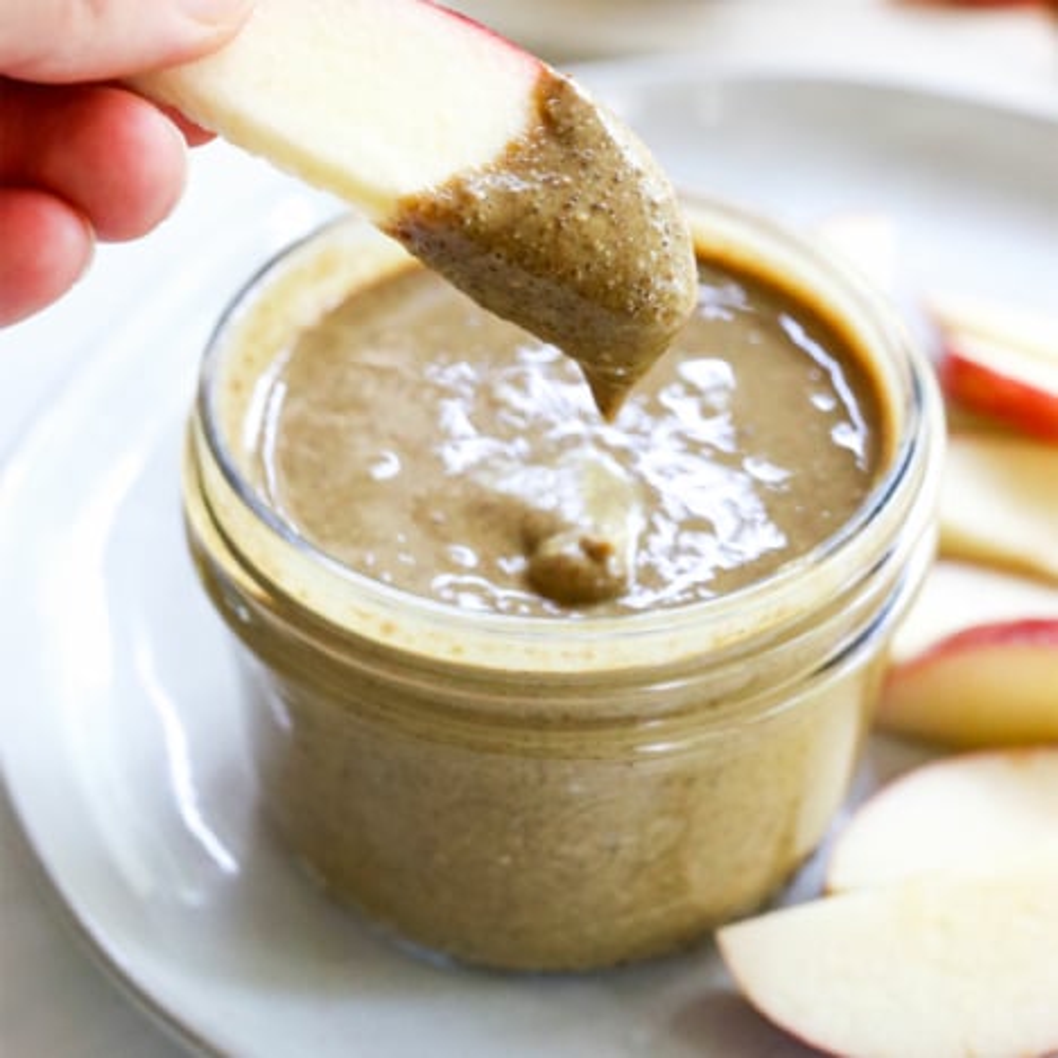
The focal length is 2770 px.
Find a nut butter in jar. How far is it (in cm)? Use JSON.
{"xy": [559, 591], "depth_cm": 26.9}
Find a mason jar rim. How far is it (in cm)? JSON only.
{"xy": [652, 622], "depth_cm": 25.7}
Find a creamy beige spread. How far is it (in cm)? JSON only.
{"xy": [541, 464], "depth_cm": 28.4}
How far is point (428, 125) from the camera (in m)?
0.25
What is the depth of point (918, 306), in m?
0.38
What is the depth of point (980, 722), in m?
0.31
